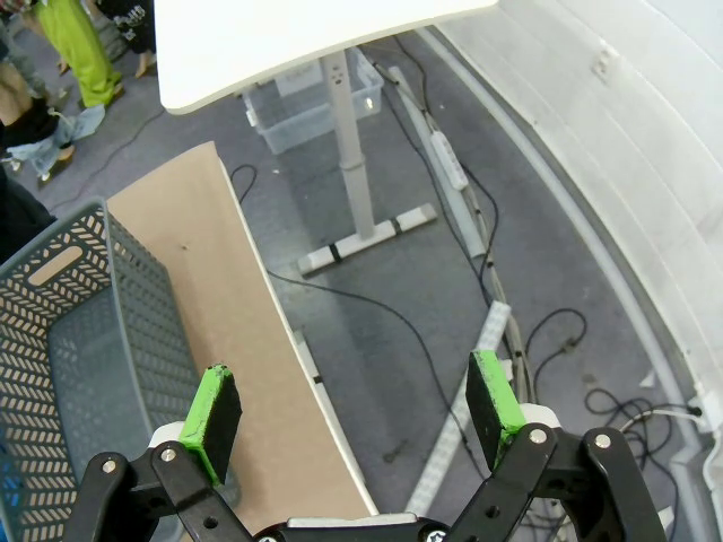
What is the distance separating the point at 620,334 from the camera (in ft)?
3.913

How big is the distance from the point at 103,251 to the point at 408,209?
1178mm

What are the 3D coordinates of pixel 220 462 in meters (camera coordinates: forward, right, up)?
(0.110, -0.042, -0.053)

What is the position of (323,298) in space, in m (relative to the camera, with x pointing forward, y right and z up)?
(1.351, -0.124, -0.050)

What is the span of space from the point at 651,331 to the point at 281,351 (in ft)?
4.364

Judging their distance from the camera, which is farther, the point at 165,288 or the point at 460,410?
the point at 460,410

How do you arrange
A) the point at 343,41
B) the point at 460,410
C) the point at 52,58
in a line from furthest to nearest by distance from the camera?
the point at 52,58
the point at 460,410
the point at 343,41

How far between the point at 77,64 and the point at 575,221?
2503 millimetres

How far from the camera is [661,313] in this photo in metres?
1.113

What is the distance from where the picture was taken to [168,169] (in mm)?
477

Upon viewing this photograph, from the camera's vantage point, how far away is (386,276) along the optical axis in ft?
4.452

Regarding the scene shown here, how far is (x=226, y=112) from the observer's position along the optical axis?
5.656 ft

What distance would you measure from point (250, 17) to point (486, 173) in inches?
43.13

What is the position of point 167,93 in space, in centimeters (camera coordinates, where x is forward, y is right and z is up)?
(54.6, -30.3, 29.9)

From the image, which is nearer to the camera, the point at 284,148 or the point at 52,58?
the point at 284,148

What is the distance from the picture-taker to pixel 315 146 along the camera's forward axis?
5.203ft

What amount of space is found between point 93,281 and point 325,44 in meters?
0.460

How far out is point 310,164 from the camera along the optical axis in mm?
1556

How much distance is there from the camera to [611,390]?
1.134 metres

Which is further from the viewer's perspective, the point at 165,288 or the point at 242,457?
the point at 165,288

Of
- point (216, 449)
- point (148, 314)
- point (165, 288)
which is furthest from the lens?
point (165, 288)

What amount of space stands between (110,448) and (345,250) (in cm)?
107.7

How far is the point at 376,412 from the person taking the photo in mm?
1201
